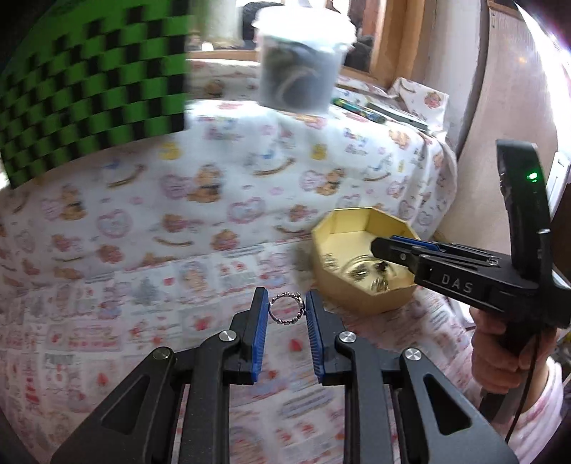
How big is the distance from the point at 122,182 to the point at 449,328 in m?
0.357

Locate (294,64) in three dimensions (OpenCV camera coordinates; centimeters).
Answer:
(0.9, -14.7, 14.2)

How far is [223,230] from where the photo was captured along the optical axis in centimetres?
21.5

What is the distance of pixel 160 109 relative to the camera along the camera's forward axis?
0.329 ft

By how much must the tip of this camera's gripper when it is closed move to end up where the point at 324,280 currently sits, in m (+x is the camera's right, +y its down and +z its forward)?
(0.038, 0.004, 0.068)

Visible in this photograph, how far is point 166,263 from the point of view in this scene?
20.7 cm

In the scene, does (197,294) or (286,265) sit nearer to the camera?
(197,294)

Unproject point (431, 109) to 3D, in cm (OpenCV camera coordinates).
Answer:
(24.7, -21.5, 25.7)

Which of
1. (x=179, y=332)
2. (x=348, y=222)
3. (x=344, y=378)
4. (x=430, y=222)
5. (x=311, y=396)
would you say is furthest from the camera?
(x=430, y=222)

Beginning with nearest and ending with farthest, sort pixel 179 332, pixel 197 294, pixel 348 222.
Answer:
1. pixel 179 332
2. pixel 197 294
3. pixel 348 222

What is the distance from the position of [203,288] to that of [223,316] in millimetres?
36

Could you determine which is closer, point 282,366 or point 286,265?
point 282,366

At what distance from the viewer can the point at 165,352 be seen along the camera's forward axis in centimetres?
6.5

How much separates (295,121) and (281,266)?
0.143 metres

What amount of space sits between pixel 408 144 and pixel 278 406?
30.3 cm

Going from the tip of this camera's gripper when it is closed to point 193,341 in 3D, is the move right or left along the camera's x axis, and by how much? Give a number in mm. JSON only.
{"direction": "left", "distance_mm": 75}

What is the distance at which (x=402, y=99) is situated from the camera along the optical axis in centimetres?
29.3

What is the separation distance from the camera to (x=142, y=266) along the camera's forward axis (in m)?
0.197

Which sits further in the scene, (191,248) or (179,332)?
(191,248)

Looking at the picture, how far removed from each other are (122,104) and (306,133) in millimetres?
146

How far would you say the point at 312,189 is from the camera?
0.744ft

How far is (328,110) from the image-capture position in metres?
0.196

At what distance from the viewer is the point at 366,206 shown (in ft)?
0.923

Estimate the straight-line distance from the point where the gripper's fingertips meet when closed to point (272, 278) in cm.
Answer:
8.7

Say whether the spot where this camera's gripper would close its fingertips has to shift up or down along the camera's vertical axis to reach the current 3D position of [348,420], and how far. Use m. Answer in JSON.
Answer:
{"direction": "down", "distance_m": 0.019}

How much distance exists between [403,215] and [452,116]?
0.206 meters

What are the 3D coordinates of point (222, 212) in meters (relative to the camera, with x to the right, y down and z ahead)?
(-0.058, -0.025, 0.199)
